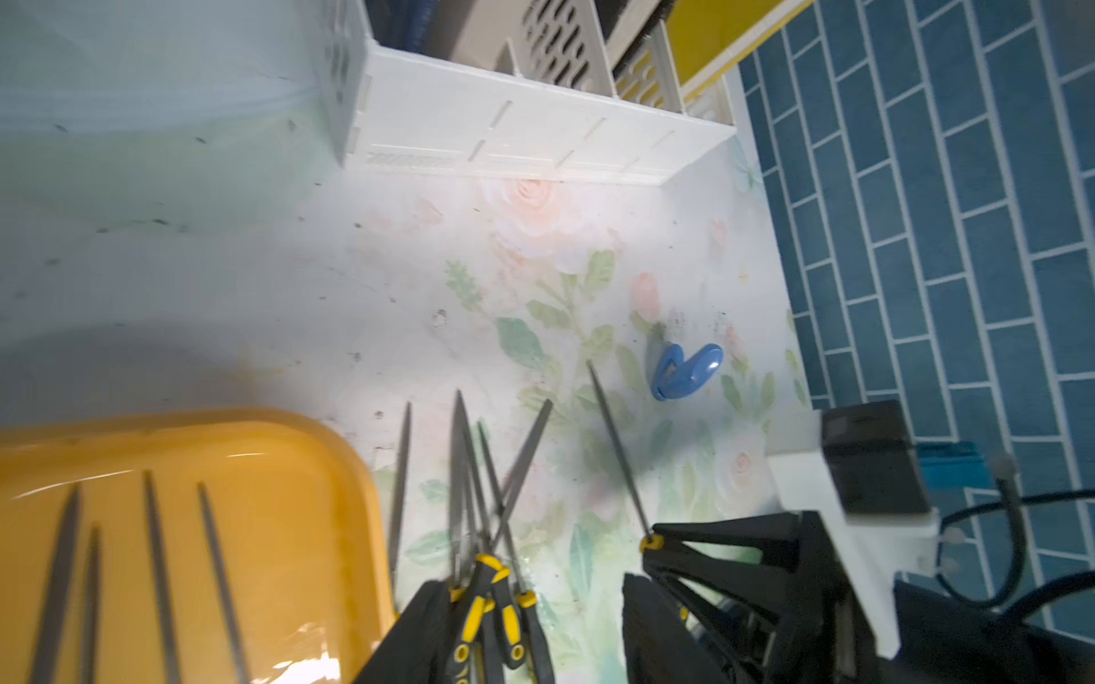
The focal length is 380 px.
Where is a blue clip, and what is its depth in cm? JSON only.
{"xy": [682, 376], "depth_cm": 36.2}
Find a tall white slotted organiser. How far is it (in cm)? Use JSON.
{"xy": [424, 115], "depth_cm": 21.8}
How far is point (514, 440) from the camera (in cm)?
29.0
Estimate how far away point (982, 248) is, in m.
0.47
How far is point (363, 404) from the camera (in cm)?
23.5
